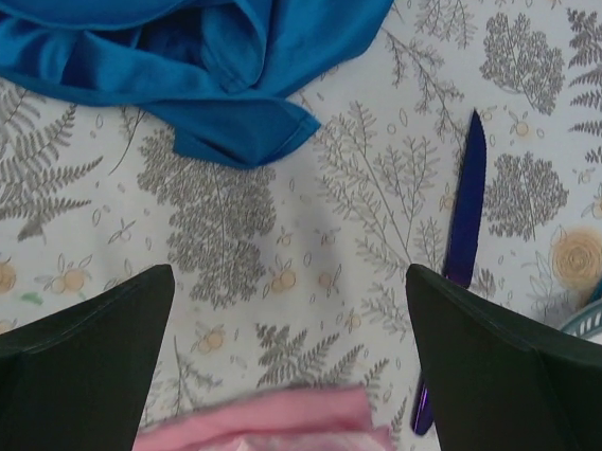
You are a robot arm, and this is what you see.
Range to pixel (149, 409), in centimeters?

about 25.9 centimeters

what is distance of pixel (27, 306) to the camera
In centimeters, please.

about 25.0 centimeters

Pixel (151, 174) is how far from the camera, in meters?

about 0.257 meters

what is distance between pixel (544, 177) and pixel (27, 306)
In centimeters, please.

about 34.5 centimeters

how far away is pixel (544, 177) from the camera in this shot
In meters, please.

about 0.284 meters

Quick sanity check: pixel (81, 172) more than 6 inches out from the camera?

yep

